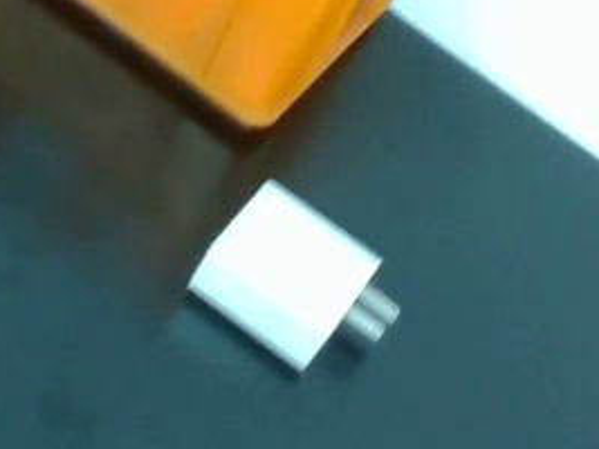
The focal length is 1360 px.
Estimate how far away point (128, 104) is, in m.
0.54
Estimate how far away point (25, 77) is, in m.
0.53
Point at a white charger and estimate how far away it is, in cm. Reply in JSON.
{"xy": [288, 275], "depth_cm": 47.9}
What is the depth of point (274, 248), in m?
0.48
